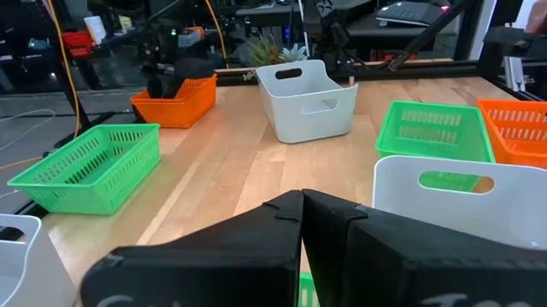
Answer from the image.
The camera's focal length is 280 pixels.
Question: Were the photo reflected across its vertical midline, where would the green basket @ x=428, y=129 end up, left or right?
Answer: left

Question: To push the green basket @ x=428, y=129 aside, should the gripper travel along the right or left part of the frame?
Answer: right

